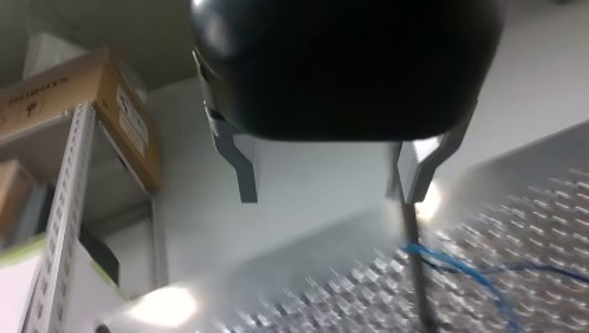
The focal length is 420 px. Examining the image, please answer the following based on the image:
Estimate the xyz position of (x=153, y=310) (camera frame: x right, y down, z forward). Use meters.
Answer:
(-0.118, 0.105, 0.341)

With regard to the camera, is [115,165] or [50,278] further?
[115,165]

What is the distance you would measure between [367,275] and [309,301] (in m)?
0.05

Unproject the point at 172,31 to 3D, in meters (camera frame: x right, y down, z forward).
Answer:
(-0.624, -0.734, 2.091)

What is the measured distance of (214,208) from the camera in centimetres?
140.3

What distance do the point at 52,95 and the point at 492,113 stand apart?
1417mm

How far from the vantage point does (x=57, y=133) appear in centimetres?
122.7

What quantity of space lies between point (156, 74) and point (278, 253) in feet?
6.73

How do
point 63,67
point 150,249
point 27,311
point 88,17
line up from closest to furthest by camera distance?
1. point 27,311
2. point 150,249
3. point 63,67
4. point 88,17

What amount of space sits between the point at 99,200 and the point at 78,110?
0.34 m

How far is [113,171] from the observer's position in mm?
1371

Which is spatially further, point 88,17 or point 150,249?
point 88,17

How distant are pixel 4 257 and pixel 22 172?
40.3cm

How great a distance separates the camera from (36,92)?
4.538 ft

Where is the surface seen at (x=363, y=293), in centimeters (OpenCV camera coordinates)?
(4.7, 8.3, 30.8)

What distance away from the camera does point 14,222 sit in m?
0.96

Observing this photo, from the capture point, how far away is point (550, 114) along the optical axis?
132.0 cm

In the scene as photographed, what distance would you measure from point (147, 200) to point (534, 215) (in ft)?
4.41

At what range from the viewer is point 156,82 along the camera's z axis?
2199 mm

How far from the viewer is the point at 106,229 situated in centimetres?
145.6

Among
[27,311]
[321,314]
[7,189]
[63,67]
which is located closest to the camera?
[321,314]

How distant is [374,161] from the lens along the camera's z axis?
54.51 inches
